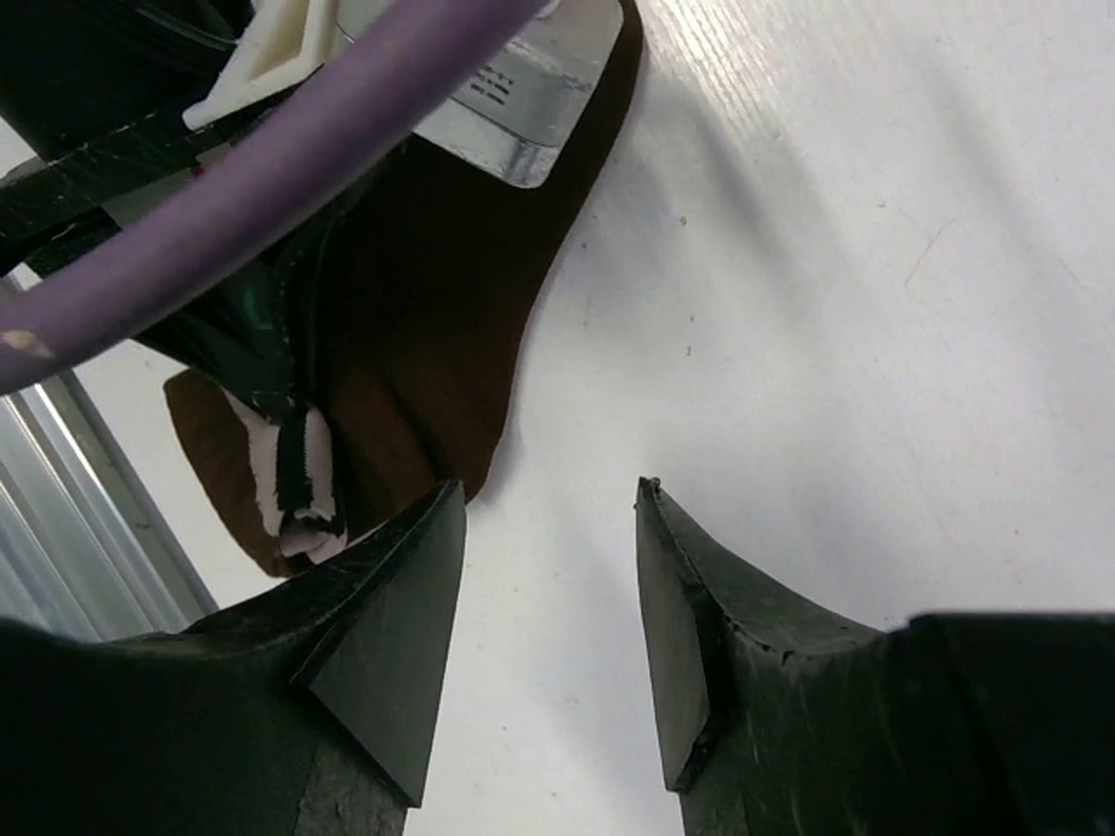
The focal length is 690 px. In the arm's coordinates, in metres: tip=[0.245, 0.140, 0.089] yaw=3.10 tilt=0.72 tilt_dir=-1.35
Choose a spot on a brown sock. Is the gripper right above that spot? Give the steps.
Brown sock: pixel (439, 265)
Where the gripper would land: (613, 426)
Error right in the picture ≈ -0.057 m
Error up in the picture ≈ 0.053 m
Picture right, in the arm's axes = (cos(yaw), sin(yaw)) = (cos(3.10), sin(3.10)) = (-0.999, 0.042)
Picture up, in the arm's axes = (-sin(yaw), cos(yaw)) = (-0.042, -0.999)
Move = error right × picture right + error up × picture up = -0.057 × (-0.999, 0.042) + 0.053 × (-0.042, -0.999) = (0.055, -0.055) m
New position = tip + move = (0.245, 0.140) + (0.055, -0.055) = (0.300, 0.085) m
Length of the move = √(0.055² + (-0.055)²) = 0.078 m
Lined up (within 0.02 m)? 0.078 ≥ 0.02, so no
